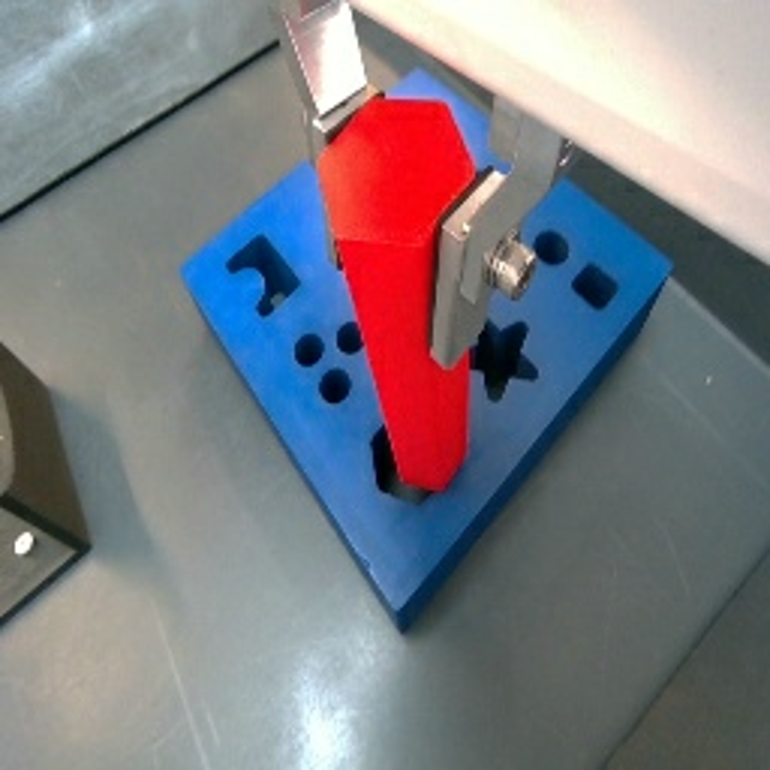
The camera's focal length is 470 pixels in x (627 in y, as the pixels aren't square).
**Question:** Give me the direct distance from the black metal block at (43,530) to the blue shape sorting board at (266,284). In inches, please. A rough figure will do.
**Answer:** approximately 7 inches

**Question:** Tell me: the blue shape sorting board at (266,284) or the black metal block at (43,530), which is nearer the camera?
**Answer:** the black metal block

